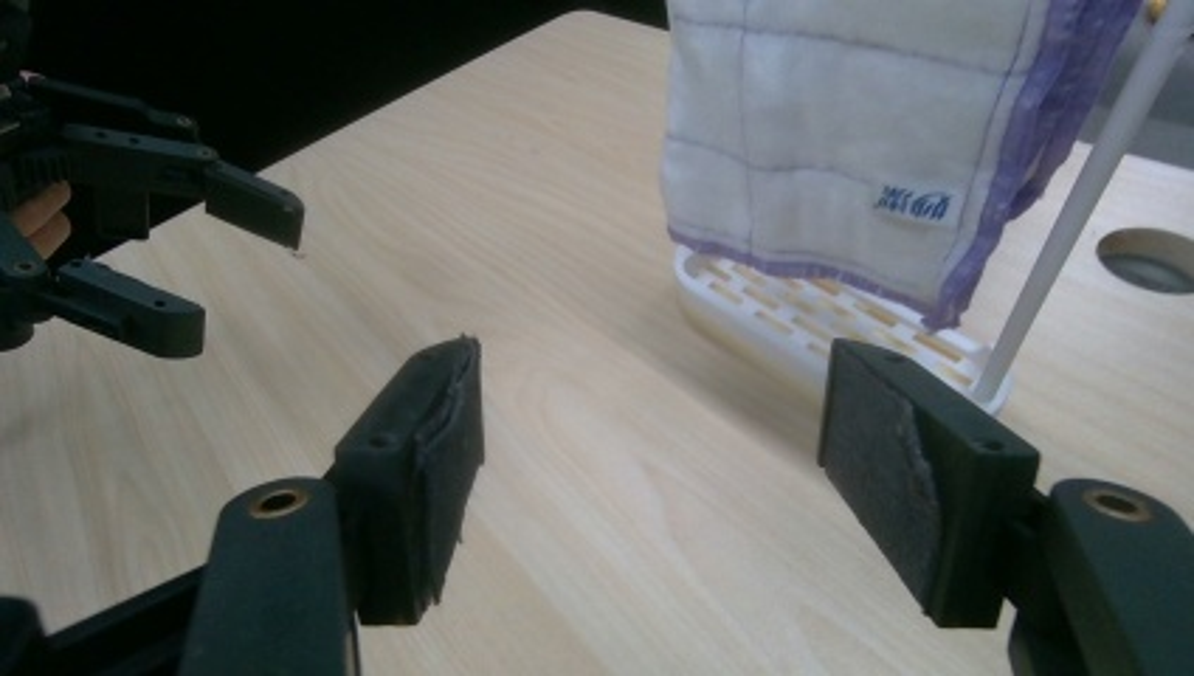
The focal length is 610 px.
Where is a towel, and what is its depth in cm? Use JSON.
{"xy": [877, 119], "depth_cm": 18.5}
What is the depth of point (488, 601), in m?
0.247
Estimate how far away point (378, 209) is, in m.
0.447
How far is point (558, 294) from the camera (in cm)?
35.9
